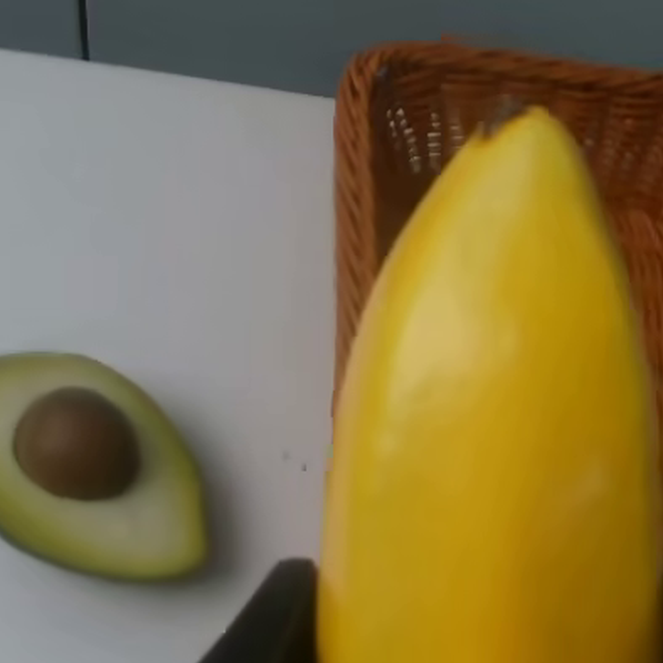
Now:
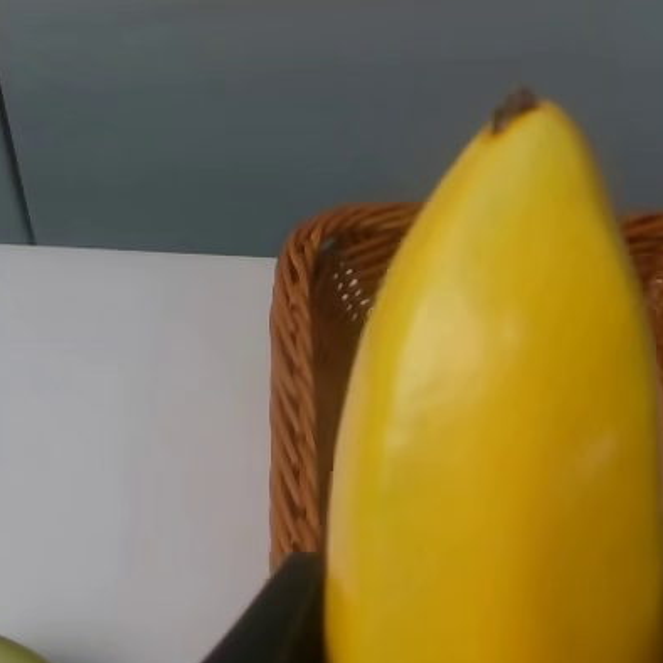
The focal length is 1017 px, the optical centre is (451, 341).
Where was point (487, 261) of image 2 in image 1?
moved
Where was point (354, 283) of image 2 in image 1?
[400, 113]
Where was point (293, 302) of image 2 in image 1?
[354, 115]
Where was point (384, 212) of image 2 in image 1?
[431, 49]
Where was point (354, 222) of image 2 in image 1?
[406, 55]
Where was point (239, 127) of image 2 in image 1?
out of view
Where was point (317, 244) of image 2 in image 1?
[374, 70]
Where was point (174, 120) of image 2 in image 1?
out of view
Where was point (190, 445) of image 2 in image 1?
[249, 244]
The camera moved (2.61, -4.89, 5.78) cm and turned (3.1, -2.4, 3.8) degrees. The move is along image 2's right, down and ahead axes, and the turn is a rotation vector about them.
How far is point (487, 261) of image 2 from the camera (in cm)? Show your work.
Match in image 1: it moved, so can't triangulate
Depth ≈ 8.3 cm
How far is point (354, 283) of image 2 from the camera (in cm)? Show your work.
Match in image 1: (400, 113)
Lens distortion: small
With the camera's turn undone = (400, 113) rotated by (-3.1, 2.4, -3.8) degrees = (430, 173)
Shift in y = 173 − 283 = -110 px
Pixels from centre = 173 − 341 = -168 px
Depth = (focal length × move down − pixels from centre × move ahead) / shift = (1017 × (-4.89) − (-168) × 5.78) / (-110) = (-4973.13 − (-971.04)) / (-110) = -4002.09 / (-110) = 36.4 cm
